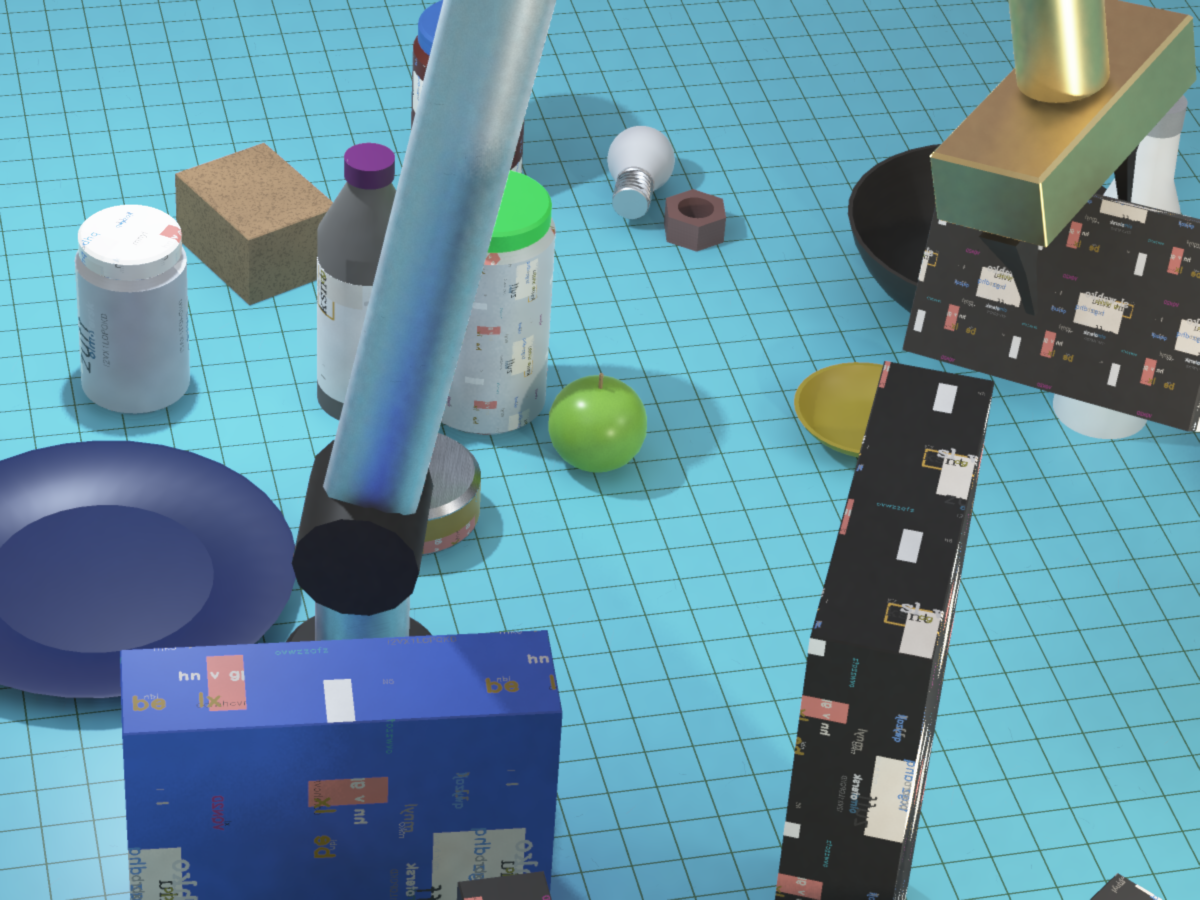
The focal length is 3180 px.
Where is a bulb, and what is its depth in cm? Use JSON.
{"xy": [638, 168], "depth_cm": 213.0}
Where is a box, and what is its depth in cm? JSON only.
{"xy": [251, 221], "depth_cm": 202.6}
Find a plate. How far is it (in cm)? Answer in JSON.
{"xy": [130, 561], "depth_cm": 183.8}
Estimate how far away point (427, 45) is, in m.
2.06
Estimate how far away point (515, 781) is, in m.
1.56
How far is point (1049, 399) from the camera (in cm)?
201.6
